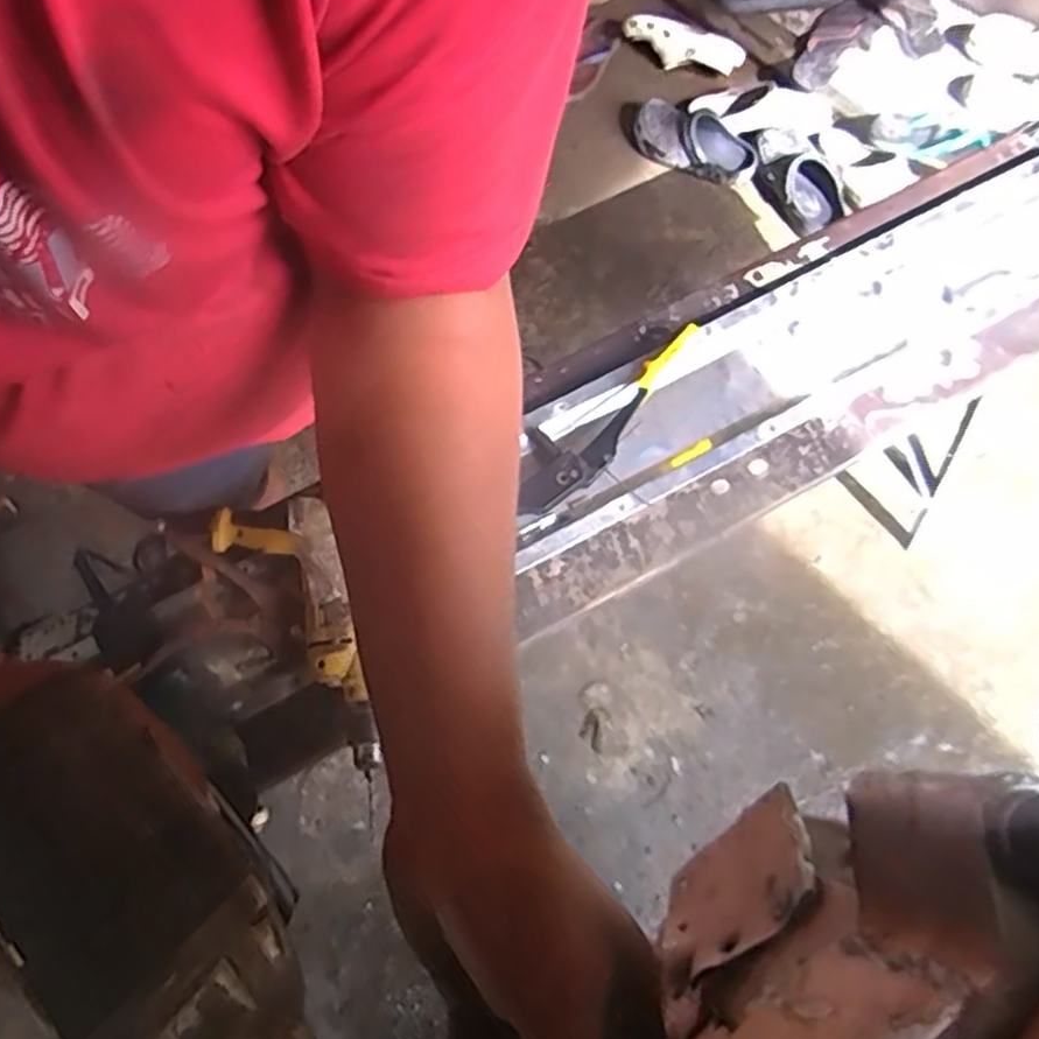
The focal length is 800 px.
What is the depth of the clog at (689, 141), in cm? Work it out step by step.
Edges: (622, 119), (757, 162)
Actual size ≈ 29.1 cm
Apparent size = √((757 − 622)² + (162 − 119)²) = 142 px
Distance = focal length × actual size ÷ apparent size = 800 × 29.1 ÷ 142 = 163.9 cm
